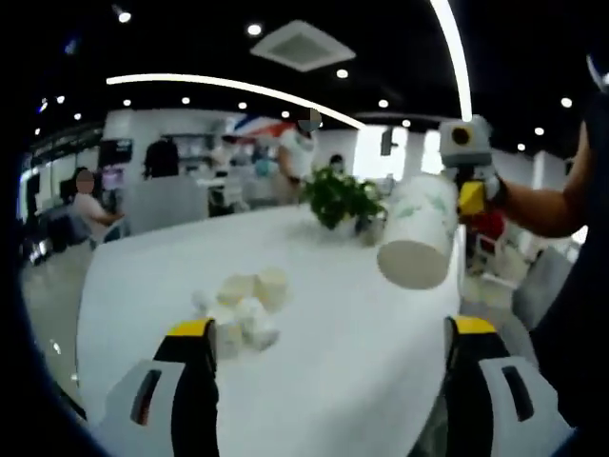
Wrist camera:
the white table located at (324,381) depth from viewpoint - 0.277 m
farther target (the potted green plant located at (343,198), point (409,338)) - the potted green plant located at (343,198)
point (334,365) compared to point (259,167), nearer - point (334,365)
